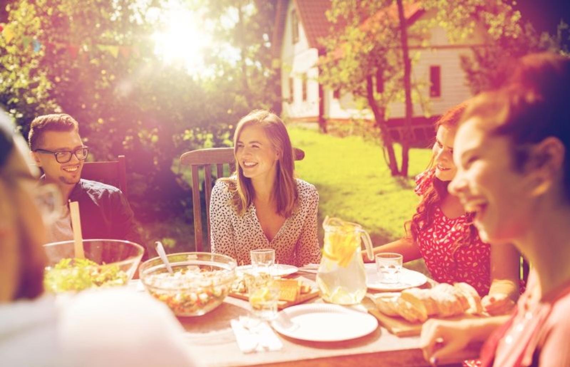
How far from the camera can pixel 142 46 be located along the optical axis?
6.04 metres

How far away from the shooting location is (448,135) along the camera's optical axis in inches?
98.0

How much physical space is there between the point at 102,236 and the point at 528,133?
2834mm

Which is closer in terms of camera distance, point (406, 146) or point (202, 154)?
point (202, 154)

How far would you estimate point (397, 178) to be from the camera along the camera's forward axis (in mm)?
9836

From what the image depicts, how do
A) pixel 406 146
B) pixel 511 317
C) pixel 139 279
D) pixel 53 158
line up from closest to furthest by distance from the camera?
pixel 511 317
pixel 139 279
pixel 53 158
pixel 406 146

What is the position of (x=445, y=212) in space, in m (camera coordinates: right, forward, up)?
(0.84, 2.67, -0.15)

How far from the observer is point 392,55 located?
10.0 meters

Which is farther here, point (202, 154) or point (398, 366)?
point (202, 154)

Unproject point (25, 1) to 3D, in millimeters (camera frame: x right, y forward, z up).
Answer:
(-2793, 5516, 1953)

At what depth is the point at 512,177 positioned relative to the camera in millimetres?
1122

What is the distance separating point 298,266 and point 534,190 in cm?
211

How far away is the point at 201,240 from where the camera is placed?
3.43 metres

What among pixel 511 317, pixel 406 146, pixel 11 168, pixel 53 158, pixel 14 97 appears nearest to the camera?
pixel 11 168

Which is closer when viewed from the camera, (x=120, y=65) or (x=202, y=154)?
(x=202, y=154)

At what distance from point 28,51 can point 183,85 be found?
5.73 ft

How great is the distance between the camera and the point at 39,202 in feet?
2.75

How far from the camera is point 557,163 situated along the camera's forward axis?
3.55 feet

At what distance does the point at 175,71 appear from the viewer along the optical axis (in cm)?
630

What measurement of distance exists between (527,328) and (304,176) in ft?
31.7

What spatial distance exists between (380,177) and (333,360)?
8.89 m

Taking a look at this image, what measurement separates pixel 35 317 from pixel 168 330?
0.17 meters

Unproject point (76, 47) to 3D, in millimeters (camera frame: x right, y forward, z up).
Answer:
(-2375, 5844, 1550)
